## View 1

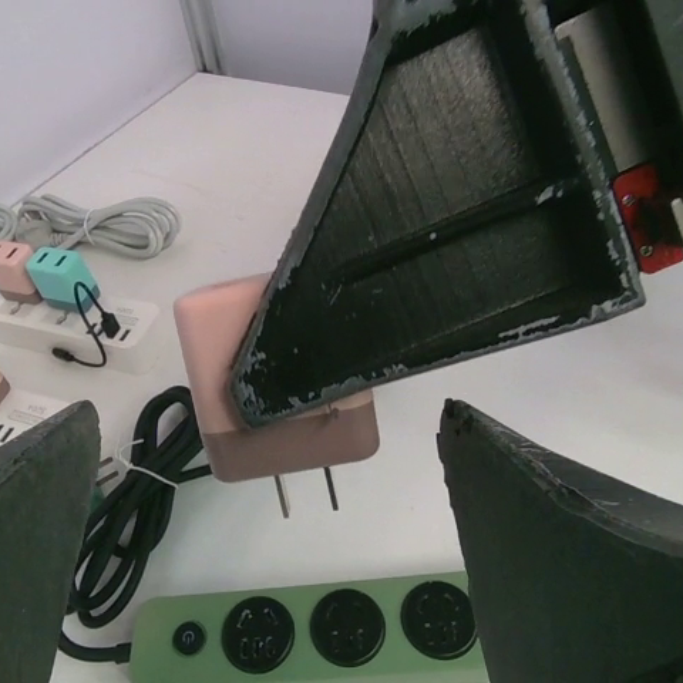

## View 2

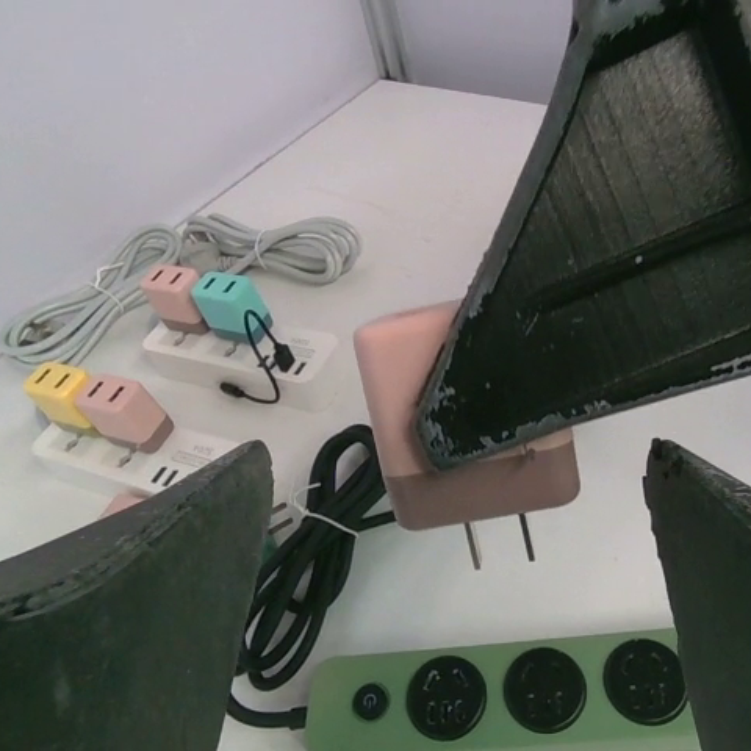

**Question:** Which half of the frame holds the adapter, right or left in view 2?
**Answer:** left

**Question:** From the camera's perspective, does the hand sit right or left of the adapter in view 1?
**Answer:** right

